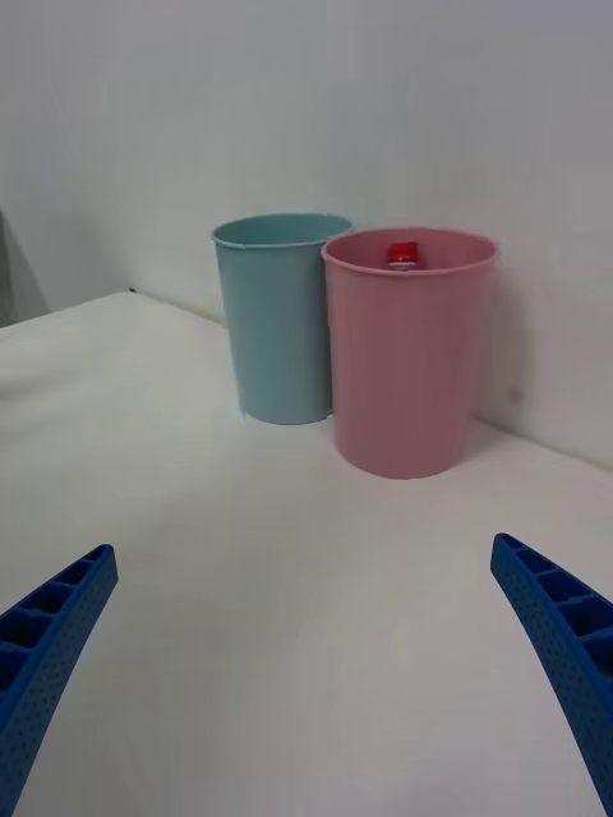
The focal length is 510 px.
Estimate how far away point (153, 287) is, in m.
1.032
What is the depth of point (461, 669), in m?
0.352
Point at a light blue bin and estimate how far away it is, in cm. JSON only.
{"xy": [280, 321], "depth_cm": 55.1}
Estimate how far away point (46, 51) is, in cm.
93.4
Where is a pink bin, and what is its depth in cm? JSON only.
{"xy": [406, 359], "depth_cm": 45.4}
